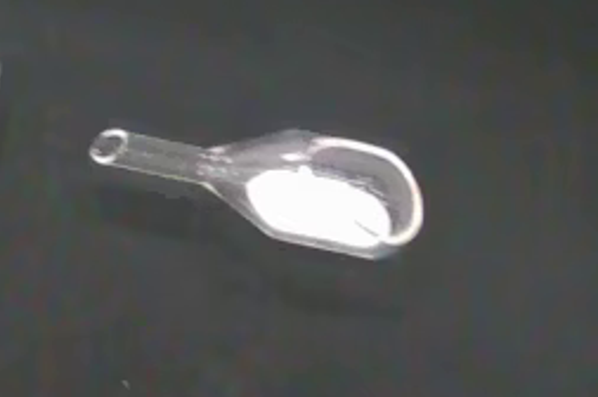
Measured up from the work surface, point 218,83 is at 0.0 centimetres.
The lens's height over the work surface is 40.3 centimetres.
